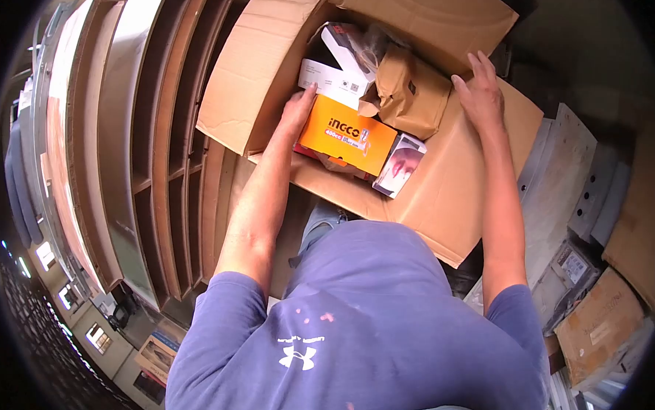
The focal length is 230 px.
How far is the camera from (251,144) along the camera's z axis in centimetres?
48.8

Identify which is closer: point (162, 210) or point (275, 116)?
point (275, 116)

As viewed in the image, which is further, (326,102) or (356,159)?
(356,159)

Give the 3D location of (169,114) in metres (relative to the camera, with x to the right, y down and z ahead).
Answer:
(-0.420, -0.234, 0.454)

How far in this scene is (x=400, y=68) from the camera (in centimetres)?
45.8

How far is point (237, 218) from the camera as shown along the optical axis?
32.7 cm

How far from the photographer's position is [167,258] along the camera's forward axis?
0.68m

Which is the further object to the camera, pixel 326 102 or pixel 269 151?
pixel 326 102

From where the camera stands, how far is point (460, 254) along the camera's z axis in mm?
452

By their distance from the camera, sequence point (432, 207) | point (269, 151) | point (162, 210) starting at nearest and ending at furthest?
point (269, 151), point (432, 207), point (162, 210)

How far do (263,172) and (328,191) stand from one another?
0.18 m

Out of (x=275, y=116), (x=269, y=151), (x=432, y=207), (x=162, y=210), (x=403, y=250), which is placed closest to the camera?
(x=403, y=250)

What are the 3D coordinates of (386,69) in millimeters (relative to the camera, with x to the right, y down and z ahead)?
(140, -325, 462)

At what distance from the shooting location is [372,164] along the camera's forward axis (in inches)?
21.25

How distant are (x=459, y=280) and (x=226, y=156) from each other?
1208mm

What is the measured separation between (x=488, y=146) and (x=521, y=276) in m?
0.23

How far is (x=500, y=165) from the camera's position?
0.29m

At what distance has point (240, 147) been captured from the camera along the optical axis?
0.48 metres

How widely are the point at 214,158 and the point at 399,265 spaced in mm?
699

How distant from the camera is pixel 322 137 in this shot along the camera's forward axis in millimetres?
499

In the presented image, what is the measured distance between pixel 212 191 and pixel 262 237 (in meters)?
0.56

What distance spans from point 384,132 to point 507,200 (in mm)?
328

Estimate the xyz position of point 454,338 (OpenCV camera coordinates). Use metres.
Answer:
(0.140, 0.150, 0.190)
